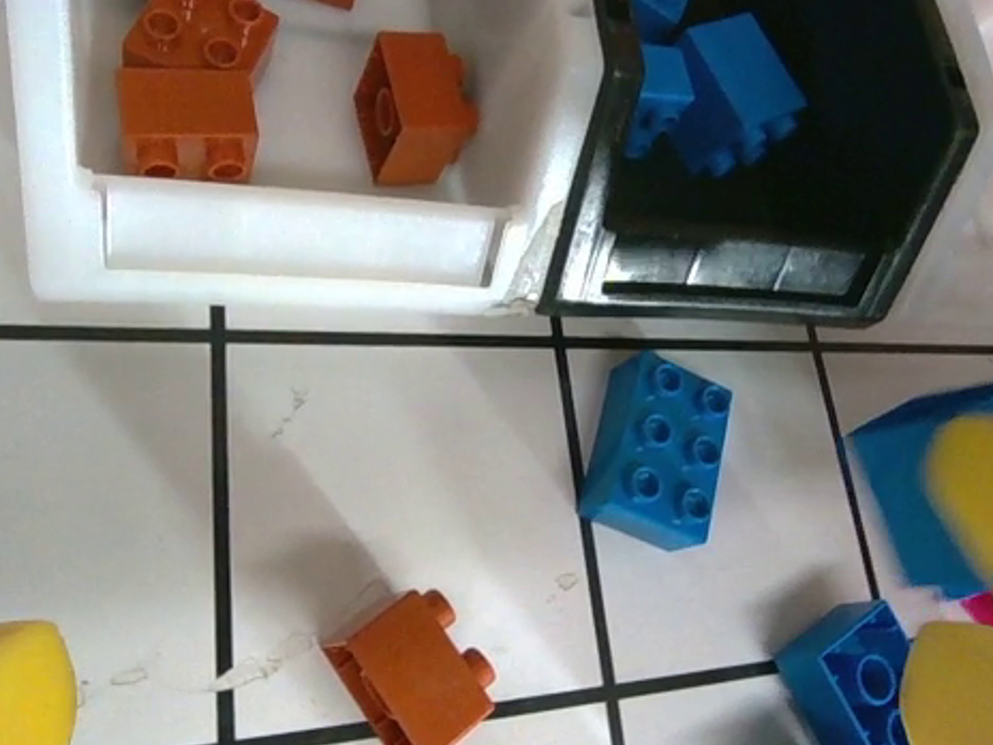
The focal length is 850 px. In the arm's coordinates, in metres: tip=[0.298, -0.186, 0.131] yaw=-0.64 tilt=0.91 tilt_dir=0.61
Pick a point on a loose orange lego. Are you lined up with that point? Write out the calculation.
Loose orange lego: at (414, 673)
Going straight down, the gripper lands at: (287, 681)
Error right in the picture ≈ 0.021 m
Error up in the picture ≈ 0.002 m
Picture right, in the arm's axes = (cos(yaw), sin(yaw)) = (cos(-0.64), sin(-0.64)) = (0.802, -0.597)
Picture up, in the arm's axes = (-sin(yaw), cos(yaw)) = (0.597, 0.802)
Move = error right * picture right + error up * picture up = 0.021 * (0.802, -0.597) + 0.002 * (0.597, 0.802) = (0.018, -0.011) m
Goal = tip + move = (0.298, -0.186) + (0.018, -0.011) = (0.316, -0.197) m
Distance to move = sqrt(0.018^2 + (-0.011)^2) = 0.021 m
Lined up (within 0.02 m)? 0.021 >= 0.02, so no
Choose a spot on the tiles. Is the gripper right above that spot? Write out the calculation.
Tiles: at (7, 461)
Going straight down, the gripper lands at: (287, 681)
Error right in the picture ≈ -0.068 m
Error up in the picture ≈ 0.046 m
Picture right, in the arm's axes = (cos(yaw), sin(yaw)) = (cos(-0.64), sin(-0.64)) = (0.802, -0.597)
Picture up, in the arm's axes = (-sin(yaw), cos(yaw)) = (0.597, 0.802)
Move = error right * picture right + error up * picture up = -0.068 * (0.802, -0.597) + 0.046 * (0.597, 0.802) = (-0.027, 0.077) m
Goal = tip + move = (0.298, -0.186) + (-0.027, 0.077) = (0.271, -0.109) m
Distance to move = sqrt((-0.027)^2 + 0.077^2) = 0.082 m
Lined up (within 0.02 m)? 0.082 >= 0.02, so no
